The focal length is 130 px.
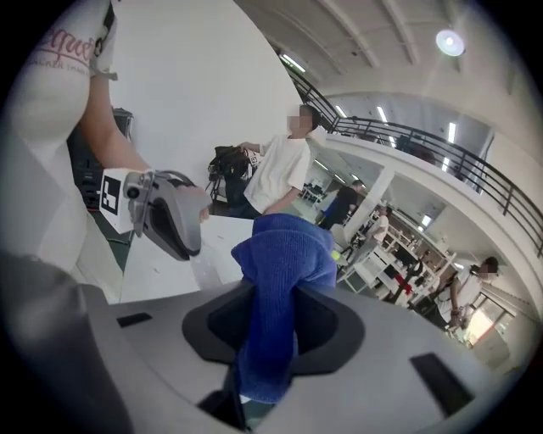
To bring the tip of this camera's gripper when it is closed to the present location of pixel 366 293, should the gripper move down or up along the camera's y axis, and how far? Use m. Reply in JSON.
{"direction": "down", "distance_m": 1.478}

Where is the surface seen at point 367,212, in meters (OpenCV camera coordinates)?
(2.066, -0.109, 2.472)

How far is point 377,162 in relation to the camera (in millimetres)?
2358

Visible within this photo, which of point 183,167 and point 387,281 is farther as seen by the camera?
point 387,281

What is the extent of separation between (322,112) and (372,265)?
186.53 inches

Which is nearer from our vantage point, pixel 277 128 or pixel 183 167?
pixel 183 167

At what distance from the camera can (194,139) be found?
141.2cm

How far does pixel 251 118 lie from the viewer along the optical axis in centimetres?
156.8

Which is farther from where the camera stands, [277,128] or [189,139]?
[277,128]

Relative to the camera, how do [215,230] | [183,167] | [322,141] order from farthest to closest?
[322,141]
[183,167]
[215,230]

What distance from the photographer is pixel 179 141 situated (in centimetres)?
132.3

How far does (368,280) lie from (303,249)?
227.5 cm

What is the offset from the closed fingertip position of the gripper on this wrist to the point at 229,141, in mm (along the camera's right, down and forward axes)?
(-647, -1148, 1540)

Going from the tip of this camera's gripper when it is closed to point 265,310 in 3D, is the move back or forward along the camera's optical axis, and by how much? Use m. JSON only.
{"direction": "back", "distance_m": 0.022}

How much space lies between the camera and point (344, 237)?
6.060 ft

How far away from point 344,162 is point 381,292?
450.8 centimetres

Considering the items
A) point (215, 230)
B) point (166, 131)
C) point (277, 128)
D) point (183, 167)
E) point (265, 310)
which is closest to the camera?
point (265, 310)

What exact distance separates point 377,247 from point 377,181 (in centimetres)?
155.9

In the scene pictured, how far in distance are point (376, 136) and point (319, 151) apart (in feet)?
8.330

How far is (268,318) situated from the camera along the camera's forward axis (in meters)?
0.083

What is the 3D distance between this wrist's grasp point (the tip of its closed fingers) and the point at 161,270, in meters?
0.395

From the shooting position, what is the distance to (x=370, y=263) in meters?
1.988

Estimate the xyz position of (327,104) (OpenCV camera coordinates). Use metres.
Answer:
(1.747, -3.754, 3.262)

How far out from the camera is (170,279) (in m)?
0.289

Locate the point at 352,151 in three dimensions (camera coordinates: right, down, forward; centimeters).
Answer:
(210.0, -178.0, 291.4)

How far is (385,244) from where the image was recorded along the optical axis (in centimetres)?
505.6

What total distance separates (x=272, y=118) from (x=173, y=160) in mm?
1584
